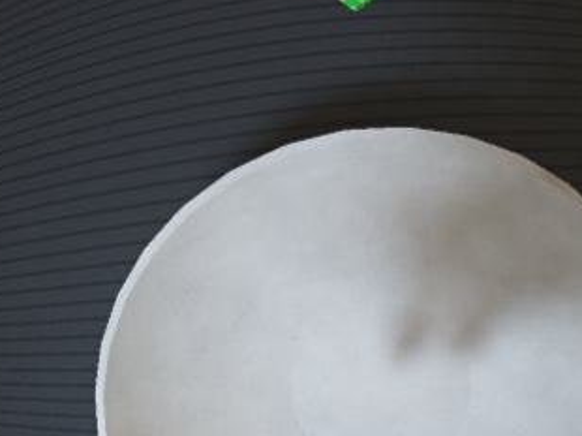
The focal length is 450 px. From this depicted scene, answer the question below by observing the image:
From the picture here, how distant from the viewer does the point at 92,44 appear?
212mm

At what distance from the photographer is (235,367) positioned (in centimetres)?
18.1

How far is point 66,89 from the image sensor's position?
21.3 centimetres

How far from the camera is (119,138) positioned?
0.680 ft

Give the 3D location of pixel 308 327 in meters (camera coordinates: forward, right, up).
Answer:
(0.187, 0.007, -0.046)

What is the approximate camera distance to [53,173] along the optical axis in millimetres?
212

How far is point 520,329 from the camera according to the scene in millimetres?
165

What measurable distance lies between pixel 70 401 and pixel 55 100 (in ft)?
0.509

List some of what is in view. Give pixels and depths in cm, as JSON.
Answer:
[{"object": "bowl", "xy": [380, 356], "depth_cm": 18.3}]

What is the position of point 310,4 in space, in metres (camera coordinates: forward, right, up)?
(0.198, 0.006, 0.100)

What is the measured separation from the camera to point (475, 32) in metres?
0.187

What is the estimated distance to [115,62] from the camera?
0.210 metres
